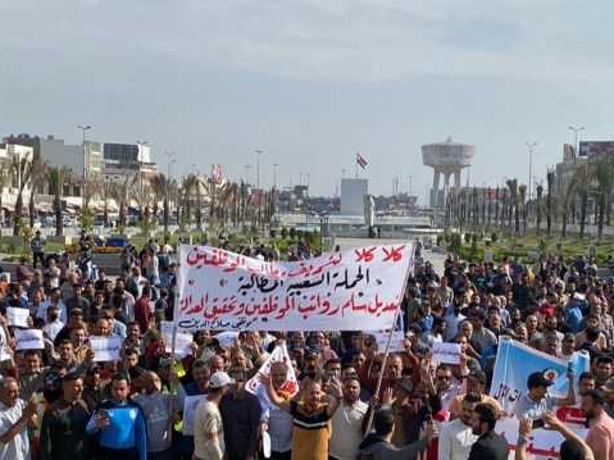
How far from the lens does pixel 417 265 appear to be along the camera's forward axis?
2832 centimetres

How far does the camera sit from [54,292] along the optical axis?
15972mm

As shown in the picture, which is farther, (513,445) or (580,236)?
(580,236)

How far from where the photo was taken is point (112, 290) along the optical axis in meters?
17.7

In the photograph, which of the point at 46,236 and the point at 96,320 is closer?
the point at 96,320

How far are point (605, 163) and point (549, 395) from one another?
69.9 meters

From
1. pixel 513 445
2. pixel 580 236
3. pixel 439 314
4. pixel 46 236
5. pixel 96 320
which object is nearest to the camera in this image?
pixel 513 445

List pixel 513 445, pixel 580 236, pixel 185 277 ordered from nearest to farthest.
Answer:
pixel 513 445
pixel 185 277
pixel 580 236

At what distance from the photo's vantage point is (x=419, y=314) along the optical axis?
16495mm

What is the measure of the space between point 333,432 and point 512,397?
165 centimetres

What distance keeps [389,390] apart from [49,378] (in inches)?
113

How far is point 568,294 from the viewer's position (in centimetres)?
1966

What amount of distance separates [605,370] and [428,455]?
2090mm

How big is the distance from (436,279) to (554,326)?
31.4 feet

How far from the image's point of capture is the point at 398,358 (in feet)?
33.4

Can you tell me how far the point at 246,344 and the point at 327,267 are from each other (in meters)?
2.08

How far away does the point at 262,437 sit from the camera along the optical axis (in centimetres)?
874

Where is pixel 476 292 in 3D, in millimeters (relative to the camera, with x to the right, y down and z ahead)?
(2956, 1098, 19007)

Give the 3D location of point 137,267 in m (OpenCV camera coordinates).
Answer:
(-3.71, 0.82, 23.90)

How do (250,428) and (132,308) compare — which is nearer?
(250,428)

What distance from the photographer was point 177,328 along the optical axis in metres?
9.60

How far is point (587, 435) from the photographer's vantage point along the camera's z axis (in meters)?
7.71

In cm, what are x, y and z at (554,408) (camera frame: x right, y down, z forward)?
(201, 144, 881)
